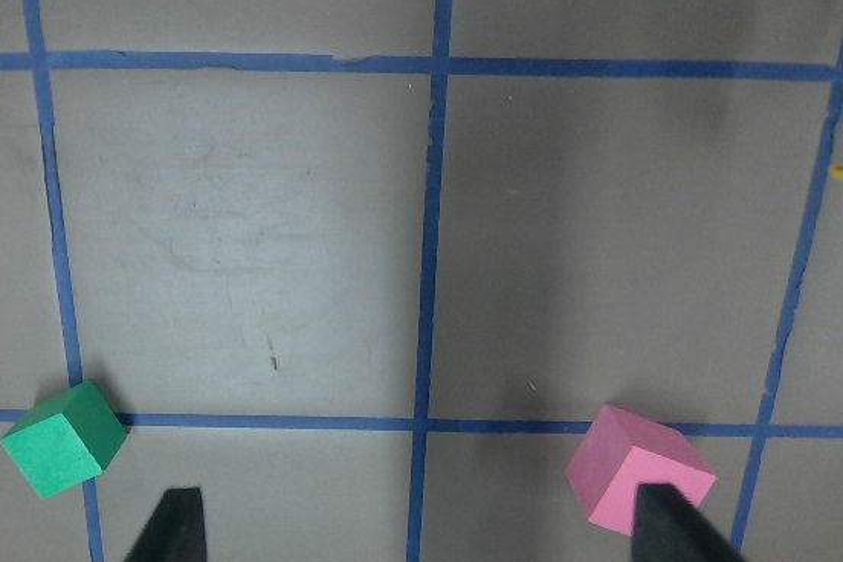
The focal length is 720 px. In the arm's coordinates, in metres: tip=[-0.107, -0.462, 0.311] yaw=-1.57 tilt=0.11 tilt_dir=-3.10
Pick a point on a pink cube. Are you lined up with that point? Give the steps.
Pink cube: pixel (626, 449)
Spot straight below the gripper: (392, 233)
Offset right in the image ≈ 0.144 m
Offset up in the image ≈ -0.129 m
Image right, in the arm's axes = (cos(yaw), sin(yaw)) = (cos(-1.57), sin(-1.57)) = (0.001, -1.000)
Image up, in the arm's axes = (-sin(yaw), cos(yaw)) = (1.000, 0.001)
Move = offset right × image right + offset up × image up = 0.144 × (0.001, -1.000) + (-0.129) × (1.000, 0.001) = (-0.129, -0.144) m
Target = tip + move = (-0.107, -0.462) + (-0.129, -0.144) = (-0.236, -0.606) m
Distance to move = √((-0.129)² + (-0.144)²) = 0.193 m
Lined up (within 0.02 m)? 0.193 ≥ 0.02, so no
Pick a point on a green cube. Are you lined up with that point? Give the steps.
Green cube: pixel (64, 442)
Spot straight below the gripper: (392, 233)
Offset right in the image ≈ -0.207 m
Offset up in the image ≈ -0.119 m
Image right, in the arm's axes = (cos(yaw), sin(yaw)) = (cos(-1.57), sin(-1.57)) = (0.001, -1.000)
Image up, in the arm's axes = (-sin(yaw), cos(yaw)) = (1.000, 0.001)
Move = offset right × image right + offset up × image up = -0.207 × (0.001, -1.000) + (-0.119) × (1.000, 0.001) = (-0.119, 0.207) m
Target = tip + move = (-0.107, -0.462) + (-0.119, 0.207) = (-0.226, -0.255) m
Distance to move = √((-0.119)² + 0.207²) = 0.239 m
Lined up (within 0.02 m)? 0.239 ≥ 0.02, so no
